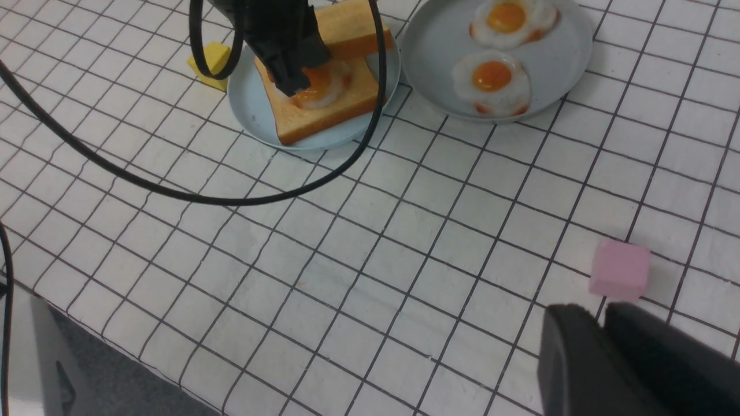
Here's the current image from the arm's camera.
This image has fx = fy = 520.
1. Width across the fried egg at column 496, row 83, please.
about 7.4 centimetres
